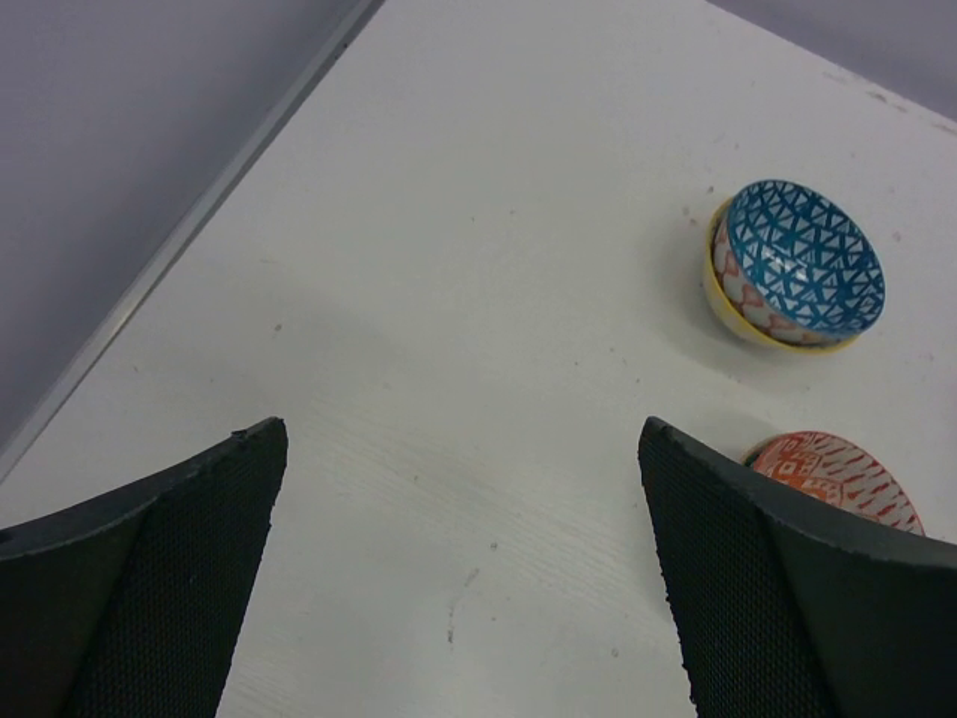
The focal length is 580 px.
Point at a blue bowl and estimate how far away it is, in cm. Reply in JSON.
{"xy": [800, 267], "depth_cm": 41.6}
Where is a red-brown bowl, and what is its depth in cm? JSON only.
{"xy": [838, 471], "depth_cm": 34.6}
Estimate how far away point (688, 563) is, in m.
0.11
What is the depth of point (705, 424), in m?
0.39
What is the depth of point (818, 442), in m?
0.34
